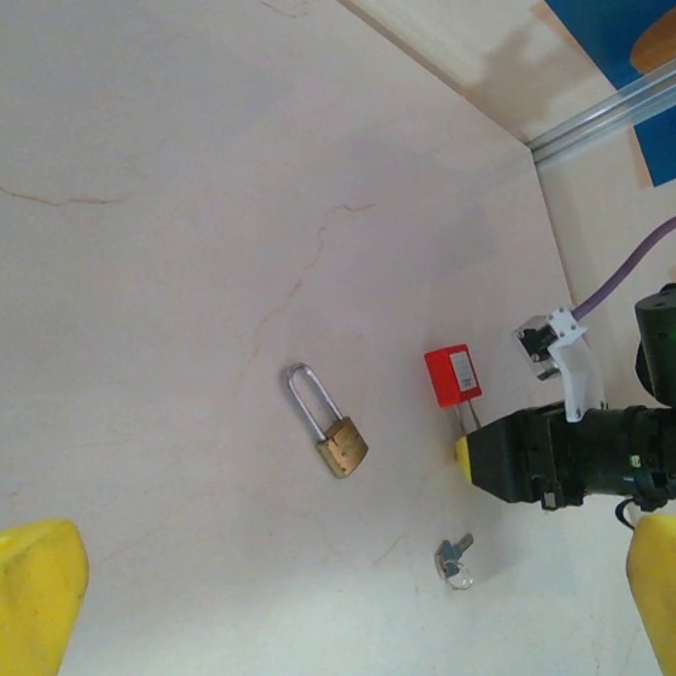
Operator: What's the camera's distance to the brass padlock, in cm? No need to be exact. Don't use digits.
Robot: thirty-three centimetres
